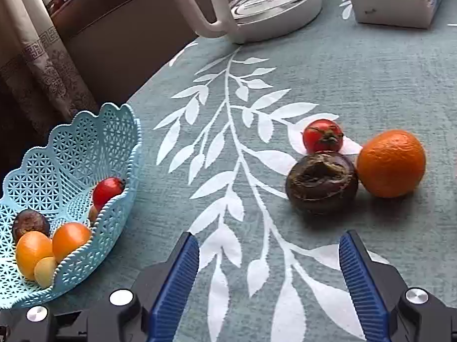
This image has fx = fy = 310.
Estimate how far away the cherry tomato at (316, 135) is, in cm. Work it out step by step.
Real size ≈ 2.6 cm
Edge pixels: (302, 137), (342, 134)
Size in pixels = √((342 - 302)² + (137 - 134)²) = 40 px
Depth = focal length · real size / size in pixels = 310 · 2.6 / 40 = 20.1 cm
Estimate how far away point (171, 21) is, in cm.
65.5
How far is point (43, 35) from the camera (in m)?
0.679
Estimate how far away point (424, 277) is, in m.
0.127
